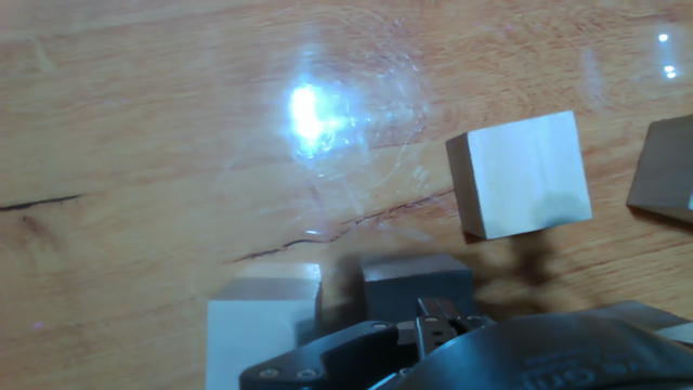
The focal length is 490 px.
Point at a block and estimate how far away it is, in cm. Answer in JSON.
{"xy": [515, 160], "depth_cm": 26.7}
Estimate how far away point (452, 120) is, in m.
0.323
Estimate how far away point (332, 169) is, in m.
0.322
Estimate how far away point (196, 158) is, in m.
0.319
